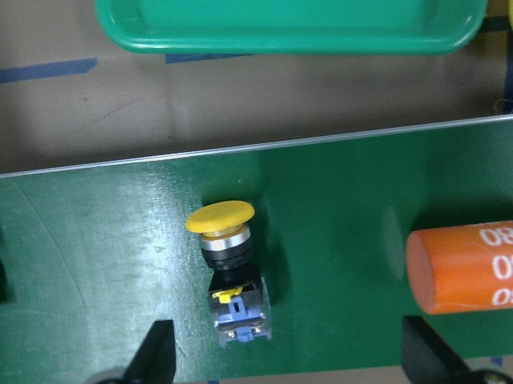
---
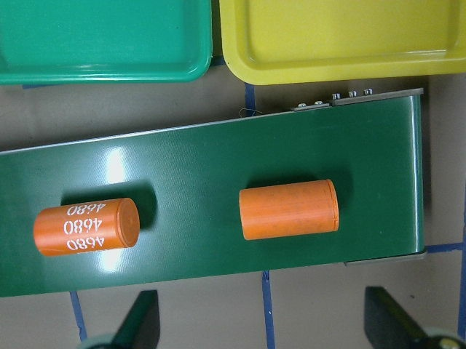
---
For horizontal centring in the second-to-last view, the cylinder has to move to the left.
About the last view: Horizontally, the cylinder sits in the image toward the left.
